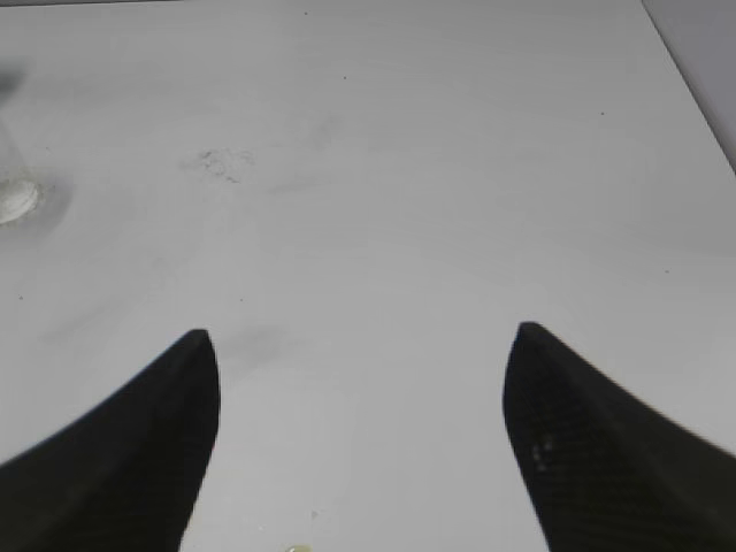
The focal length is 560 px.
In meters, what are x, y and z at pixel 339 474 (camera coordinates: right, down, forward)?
(-0.017, 0.123, 0.318)

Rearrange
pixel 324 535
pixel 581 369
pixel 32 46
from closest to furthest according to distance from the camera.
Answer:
pixel 581 369 → pixel 324 535 → pixel 32 46

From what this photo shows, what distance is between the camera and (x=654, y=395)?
0.344m

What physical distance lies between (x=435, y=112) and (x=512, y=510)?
34.0 centimetres

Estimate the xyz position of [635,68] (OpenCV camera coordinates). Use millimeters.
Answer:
(253, -179, 544)

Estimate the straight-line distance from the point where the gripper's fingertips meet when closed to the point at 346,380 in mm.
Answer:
238

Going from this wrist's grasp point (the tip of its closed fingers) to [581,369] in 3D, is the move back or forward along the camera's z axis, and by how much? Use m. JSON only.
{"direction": "back", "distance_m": 0.021}

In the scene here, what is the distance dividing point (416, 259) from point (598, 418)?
1.072ft

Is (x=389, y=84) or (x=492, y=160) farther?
(x=389, y=84)

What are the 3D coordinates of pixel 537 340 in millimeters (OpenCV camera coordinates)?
(33, 17, 112)

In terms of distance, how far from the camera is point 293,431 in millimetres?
334

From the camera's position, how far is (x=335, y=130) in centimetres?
50.2

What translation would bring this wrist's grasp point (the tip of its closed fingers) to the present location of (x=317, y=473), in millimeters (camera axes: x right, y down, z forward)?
(-28, 97, 198)

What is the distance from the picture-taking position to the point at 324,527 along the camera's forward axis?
30.1cm

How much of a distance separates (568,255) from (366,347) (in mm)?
164

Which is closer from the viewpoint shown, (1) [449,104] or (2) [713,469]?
(2) [713,469]

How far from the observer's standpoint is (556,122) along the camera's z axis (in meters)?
0.500

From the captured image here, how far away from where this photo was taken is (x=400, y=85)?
539 millimetres

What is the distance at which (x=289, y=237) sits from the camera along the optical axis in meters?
0.426

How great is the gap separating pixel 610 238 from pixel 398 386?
0.198m

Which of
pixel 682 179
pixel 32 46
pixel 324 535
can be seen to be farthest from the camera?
pixel 32 46

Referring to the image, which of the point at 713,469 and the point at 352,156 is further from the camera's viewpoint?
the point at 352,156

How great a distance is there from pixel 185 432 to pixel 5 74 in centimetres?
60.7

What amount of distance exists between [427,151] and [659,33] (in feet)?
0.991

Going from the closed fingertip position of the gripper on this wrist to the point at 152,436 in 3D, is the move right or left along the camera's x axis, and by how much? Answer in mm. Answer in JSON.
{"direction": "left", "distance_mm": 31}

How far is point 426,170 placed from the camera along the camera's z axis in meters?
0.468

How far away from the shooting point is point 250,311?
15.20 inches
